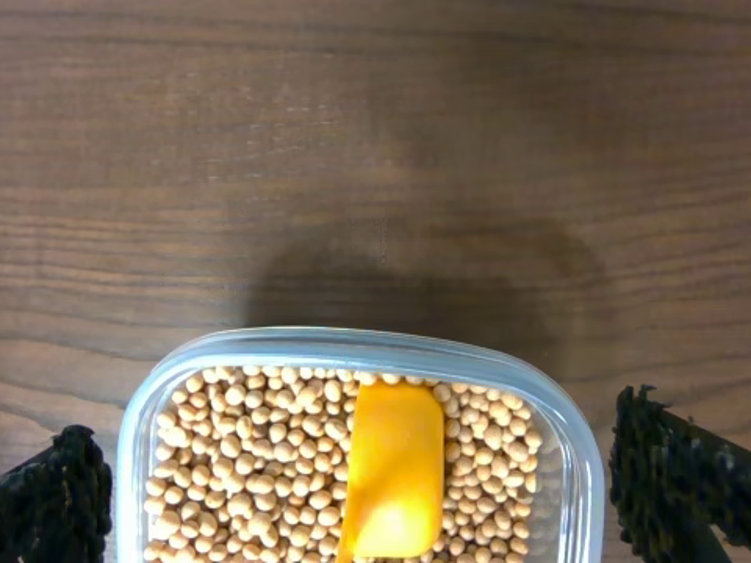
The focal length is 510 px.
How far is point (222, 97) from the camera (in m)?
0.232
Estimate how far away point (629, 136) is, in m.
0.214
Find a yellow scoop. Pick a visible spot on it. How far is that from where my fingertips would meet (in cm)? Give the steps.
Where the fingertips would meet: pixel (341, 465), depth ≈ 9.5 cm
Yellow scoop: pixel (390, 529), depth ≈ 16.1 cm
Ahead = object depth − fingertip depth = 16.1 − 9.5 = 6.6 cm
Right of the fingertips ≈ 1.5 cm
Down from the fingertips ≈ 4.5 cm
Straight-line distance = √(ahead² + right² + down²) = √(6.6² + 1.5² + 4.5²) = 8.1 cm
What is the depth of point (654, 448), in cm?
8.3
